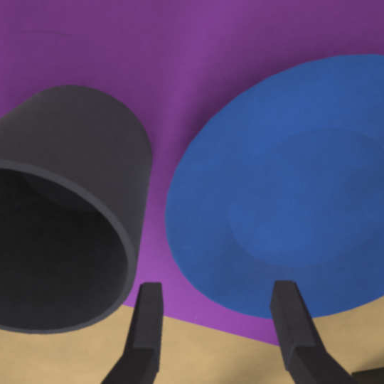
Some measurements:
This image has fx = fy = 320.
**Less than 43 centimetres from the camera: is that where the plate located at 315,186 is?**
yes

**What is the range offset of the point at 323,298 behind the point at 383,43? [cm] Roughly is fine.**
The point at 323,298 is 8 centimetres farther back.

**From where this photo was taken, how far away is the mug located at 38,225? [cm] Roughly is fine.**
Roughly 18 centimetres.

